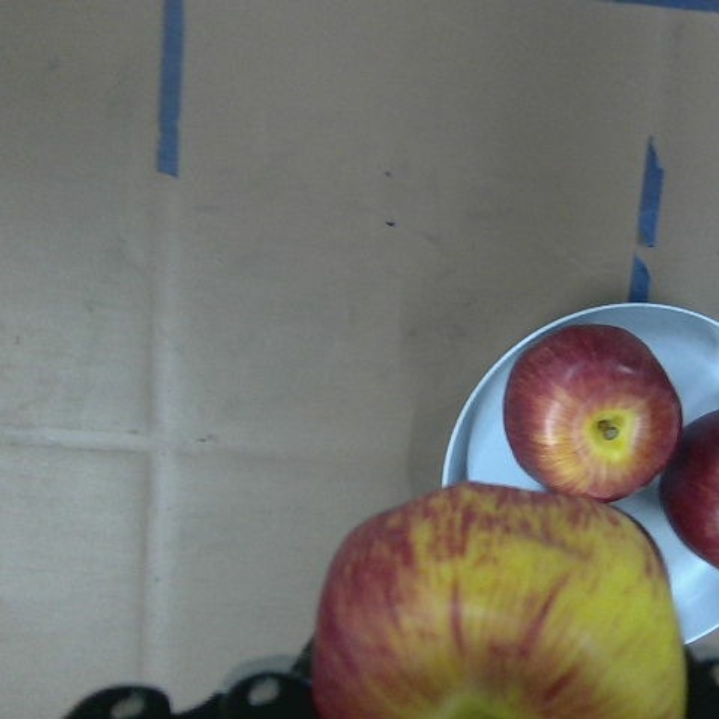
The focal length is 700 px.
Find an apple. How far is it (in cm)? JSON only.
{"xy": [480, 599], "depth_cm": 10.7}
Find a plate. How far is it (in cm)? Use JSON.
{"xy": [716, 367], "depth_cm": 34.8}
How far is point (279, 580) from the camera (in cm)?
36.2
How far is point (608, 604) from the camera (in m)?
0.107
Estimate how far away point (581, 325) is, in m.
0.301
